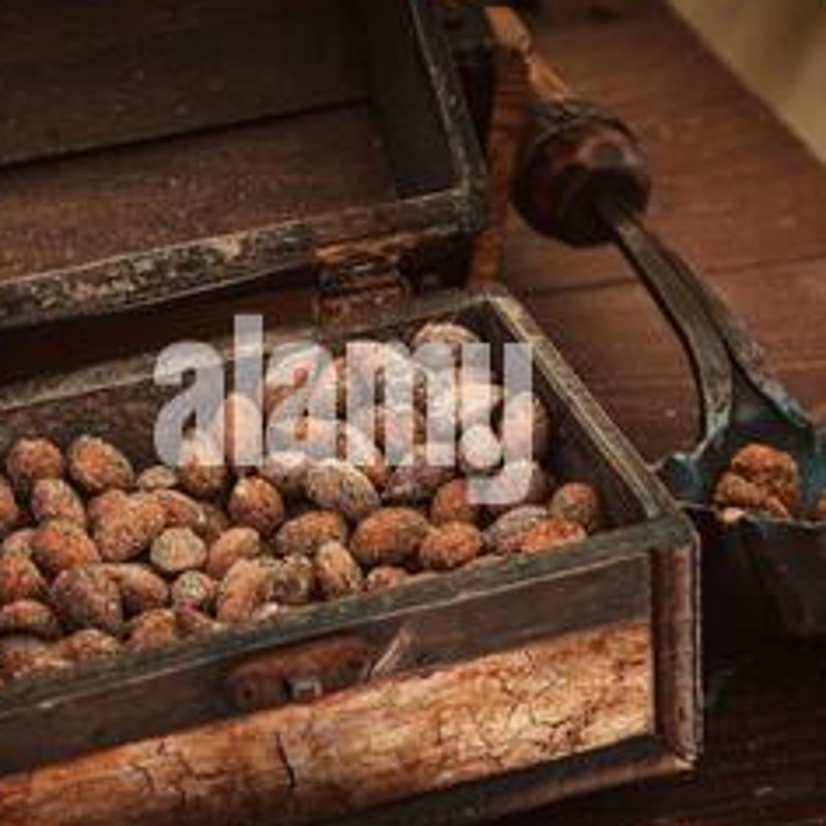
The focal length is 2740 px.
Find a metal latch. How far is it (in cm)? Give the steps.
Position in the image: (302, 673)
Opposite edges: (229, 691), (379, 652)
Size in the image = √((379 - 229)² + (691 - 652)²) = 155 px
Actual size ≈ 4.7 cm
Depth = focal length × actual size / size in the image = 2740 × 4.7 / 155 = 83.1 cm
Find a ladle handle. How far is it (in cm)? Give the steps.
Position in the image: (610, 208)
Opposite edges: (530, 57), (792, 425)
Size in the image = √((792 - 530)² + (425 - 57)²) = 452 px
Actual size ≈ 17.4 cm
Depth = focal length × actual size / size in the image = 2740 × 17.4 / 452 = 105.5 cm
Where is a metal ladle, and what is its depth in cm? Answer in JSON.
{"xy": [761, 411], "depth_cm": 96.7}
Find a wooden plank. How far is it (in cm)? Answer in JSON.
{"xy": [292, 761], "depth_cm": 84.9}
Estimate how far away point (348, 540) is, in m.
0.926
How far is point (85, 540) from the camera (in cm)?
92.3
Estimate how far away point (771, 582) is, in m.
0.907
